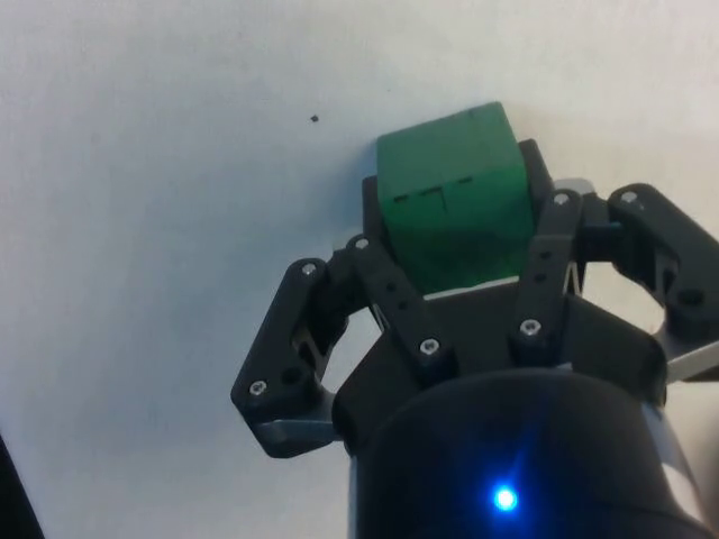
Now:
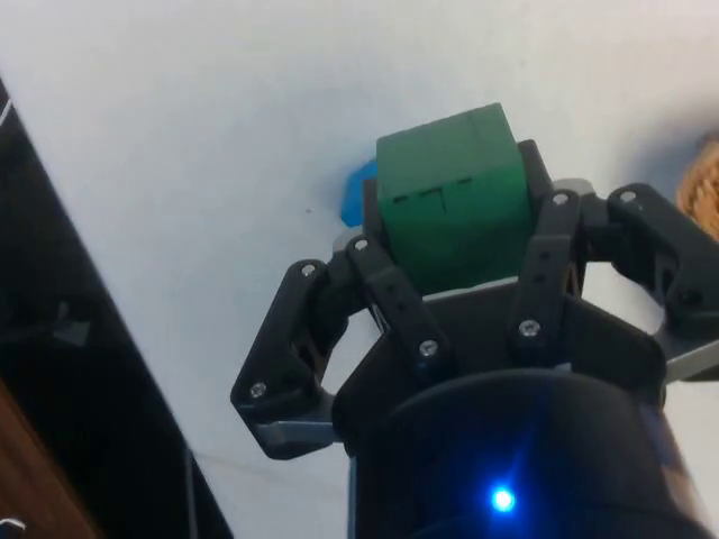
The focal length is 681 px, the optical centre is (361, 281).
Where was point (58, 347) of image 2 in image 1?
out of view
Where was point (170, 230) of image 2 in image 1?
[134, 445]
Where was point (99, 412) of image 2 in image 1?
out of view
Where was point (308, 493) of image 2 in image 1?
out of view
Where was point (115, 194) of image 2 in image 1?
[65, 400]
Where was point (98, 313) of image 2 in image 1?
out of view
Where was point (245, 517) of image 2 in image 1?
out of view
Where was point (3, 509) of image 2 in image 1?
out of view
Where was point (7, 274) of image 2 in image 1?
out of view
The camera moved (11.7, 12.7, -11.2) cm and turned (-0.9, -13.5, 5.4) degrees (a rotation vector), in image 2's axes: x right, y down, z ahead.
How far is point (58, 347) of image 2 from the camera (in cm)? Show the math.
Same point in image 1: out of view, so can't triangulate
Depth ≈ 163.2 cm
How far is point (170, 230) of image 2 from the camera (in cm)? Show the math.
Same point in image 1: (134, 445)
Lens distortion: small
With the camera's turn undone = (134, 445) rotated by (0.9, 13.5, -5.4) degrees = (317, 439)
Parallax in y = 439 − 230 = 209 px
Pixels from centre = 439 − 281 = 158 px
Depth = (focal length × move down − pixels from centre × move ahead) ÷ parallax = (681 × 12.7 − 158 × (-11.2)) ÷ 209 = (8648.7 − (-1769.6)) ÷ 209 = 10418.3 ÷ 209 = 49.8 cm
